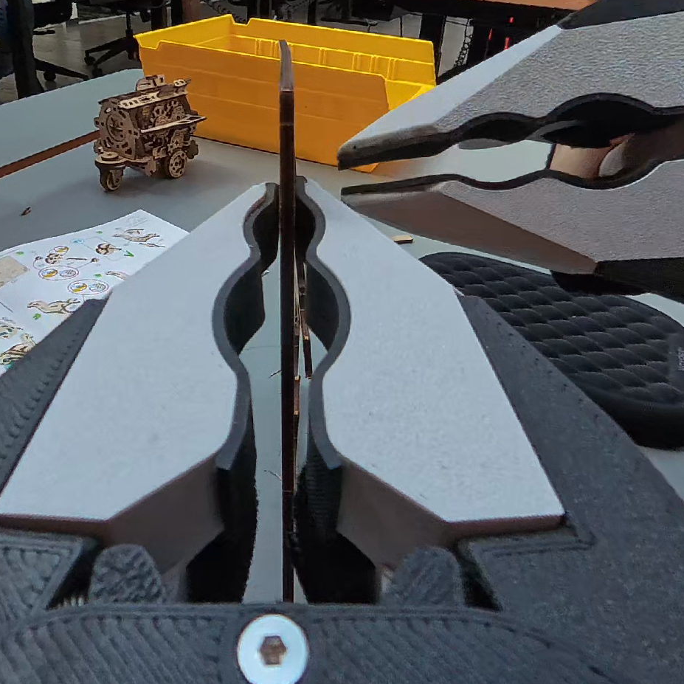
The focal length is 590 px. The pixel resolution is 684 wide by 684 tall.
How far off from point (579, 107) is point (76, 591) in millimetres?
150

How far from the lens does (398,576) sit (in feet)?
0.211

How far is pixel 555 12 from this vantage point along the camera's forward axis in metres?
1.537

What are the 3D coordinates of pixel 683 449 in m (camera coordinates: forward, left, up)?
(0.333, -0.172, -0.049)

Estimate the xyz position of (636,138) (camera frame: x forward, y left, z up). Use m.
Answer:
(0.181, -0.089, 0.064)

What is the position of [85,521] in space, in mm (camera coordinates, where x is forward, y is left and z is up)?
(67, 28, -19)

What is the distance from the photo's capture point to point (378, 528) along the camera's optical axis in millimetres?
74

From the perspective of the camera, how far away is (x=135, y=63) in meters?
3.734

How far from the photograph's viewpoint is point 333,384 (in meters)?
0.083

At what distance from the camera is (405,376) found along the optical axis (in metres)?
0.084

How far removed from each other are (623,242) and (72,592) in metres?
0.139

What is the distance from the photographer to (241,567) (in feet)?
0.817

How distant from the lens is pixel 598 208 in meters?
0.149

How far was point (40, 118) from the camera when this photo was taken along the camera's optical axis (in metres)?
0.628
